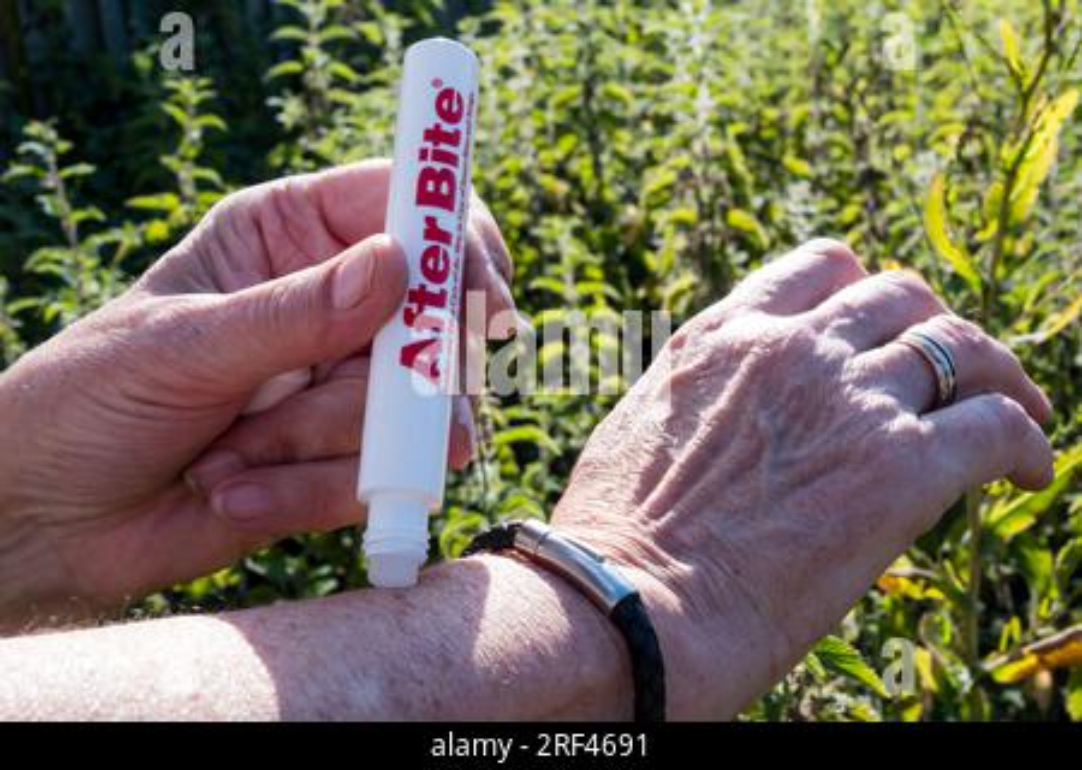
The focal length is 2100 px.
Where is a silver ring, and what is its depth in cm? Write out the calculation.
Location: (936, 364)
Endpoints: (917, 330), (953, 400)
Span in pixels = sqrt((953 - 917)^2 + (400 - 330)^2) = 79 px
True span: about 1.7 cm
Depth = focal length * true span / span in pixels = 2100 * 1.7 / 79 = 45.2 cm
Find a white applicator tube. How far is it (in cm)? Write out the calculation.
Location: (421, 314)
Endpoints: (393, 583), (446, 39)
Span in pixels = sqrt((446 - 393)^2 + (583 - 39)^2) = 547 px
True span: about 11.7 cm
Depth = focal length * true span / span in pixels = 2100 * 11.7 / 547 = 44.9 cm
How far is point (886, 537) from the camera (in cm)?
43.9
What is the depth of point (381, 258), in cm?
44.5
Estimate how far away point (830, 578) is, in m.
0.43
